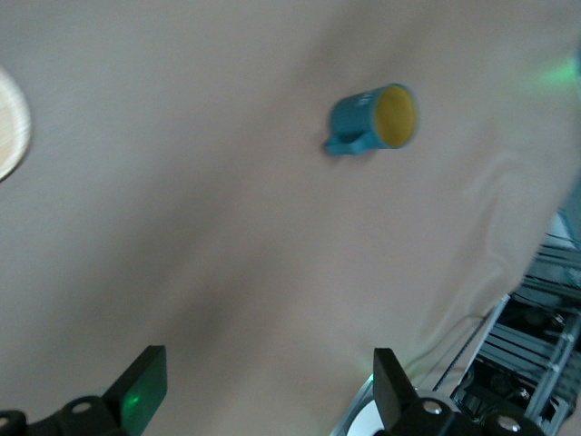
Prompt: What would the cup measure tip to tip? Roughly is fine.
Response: 11 centimetres.

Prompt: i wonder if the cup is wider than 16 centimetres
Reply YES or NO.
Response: NO.

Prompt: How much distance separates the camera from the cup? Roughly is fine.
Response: 47 centimetres.

